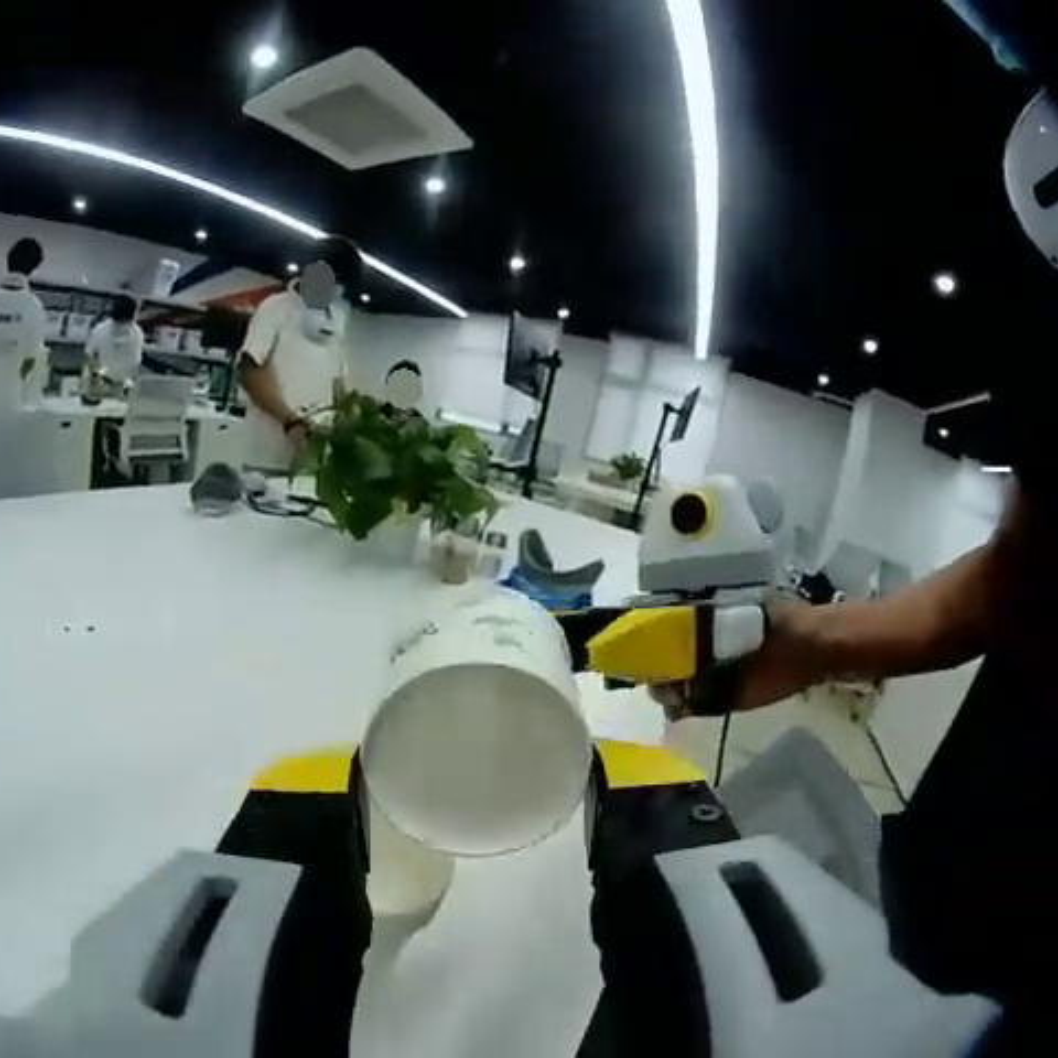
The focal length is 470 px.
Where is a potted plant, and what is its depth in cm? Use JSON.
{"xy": [386, 468], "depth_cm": 76.5}
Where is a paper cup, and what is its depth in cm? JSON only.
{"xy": [474, 750], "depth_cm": 8.4}
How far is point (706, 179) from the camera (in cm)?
161.7
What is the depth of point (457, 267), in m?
4.756
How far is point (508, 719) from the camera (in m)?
0.084
